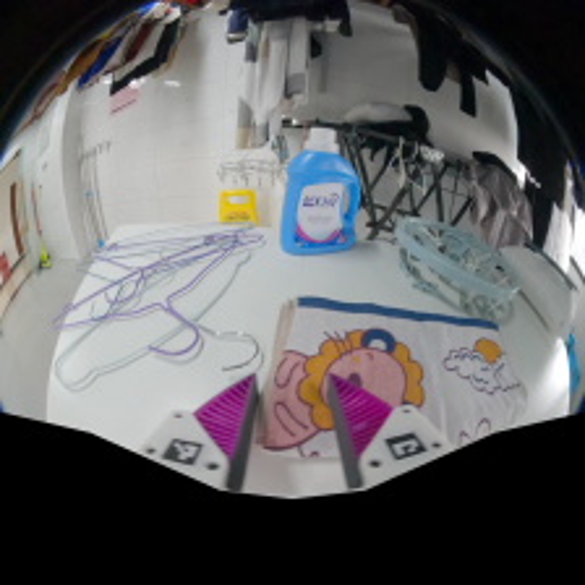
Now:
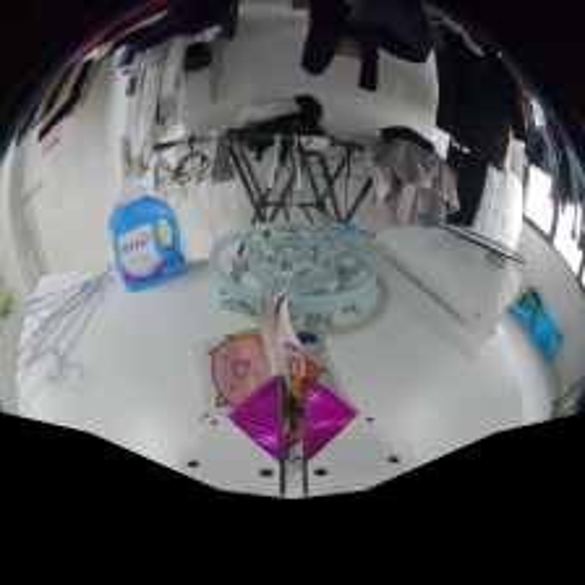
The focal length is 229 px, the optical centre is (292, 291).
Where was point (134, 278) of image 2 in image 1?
[305, 239]
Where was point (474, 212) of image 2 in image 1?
[541, 245]
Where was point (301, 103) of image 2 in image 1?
[413, 113]
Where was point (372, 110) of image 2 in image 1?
[462, 132]
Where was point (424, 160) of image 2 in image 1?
[512, 189]
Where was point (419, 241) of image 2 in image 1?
[530, 261]
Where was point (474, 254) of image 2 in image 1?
[558, 278]
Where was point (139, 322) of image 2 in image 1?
[328, 288]
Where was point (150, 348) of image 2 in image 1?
[359, 318]
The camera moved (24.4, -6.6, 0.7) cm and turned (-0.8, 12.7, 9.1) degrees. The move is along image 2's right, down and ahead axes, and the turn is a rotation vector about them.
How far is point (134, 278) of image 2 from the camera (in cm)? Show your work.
Match in image 1: (305, 239)
Lens distortion: too large to triangulate
Estimated depth ≈ 38.7 cm
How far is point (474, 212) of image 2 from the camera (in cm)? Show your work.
Match in image 1: (541, 245)
Lens distortion: too large to triangulate
Estimated depth ≈ 100.2 cm
